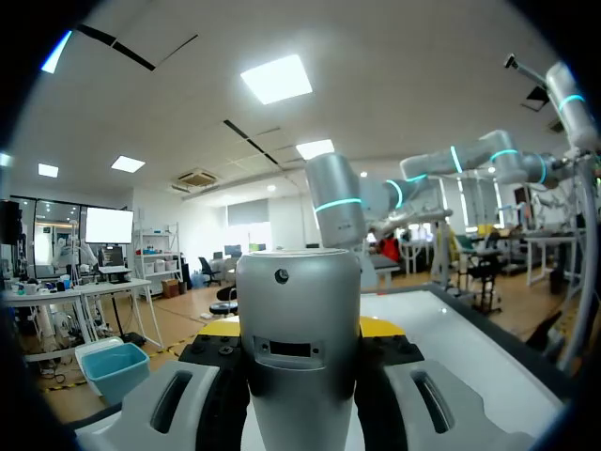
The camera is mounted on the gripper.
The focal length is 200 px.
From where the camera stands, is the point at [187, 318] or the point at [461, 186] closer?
point at [187, 318]
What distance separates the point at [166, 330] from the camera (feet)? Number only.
6.1
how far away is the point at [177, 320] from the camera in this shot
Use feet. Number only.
7.3
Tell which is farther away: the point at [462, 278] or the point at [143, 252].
point at [143, 252]
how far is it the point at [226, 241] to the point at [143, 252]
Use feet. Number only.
8.9
